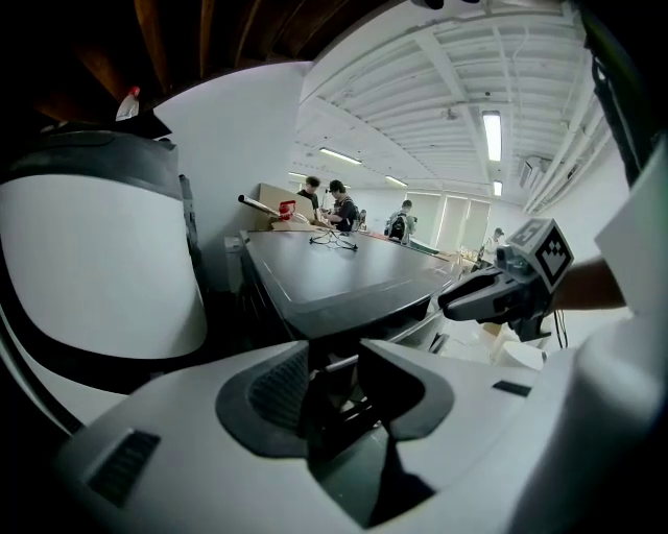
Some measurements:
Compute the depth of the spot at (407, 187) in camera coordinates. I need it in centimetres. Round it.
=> 524 centimetres
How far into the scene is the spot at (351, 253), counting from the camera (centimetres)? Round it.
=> 40 centimetres
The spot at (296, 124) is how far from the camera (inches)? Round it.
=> 95 inches
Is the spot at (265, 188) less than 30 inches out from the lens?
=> No
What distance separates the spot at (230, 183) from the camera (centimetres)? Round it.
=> 107 centimetres
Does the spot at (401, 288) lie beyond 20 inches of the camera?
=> No
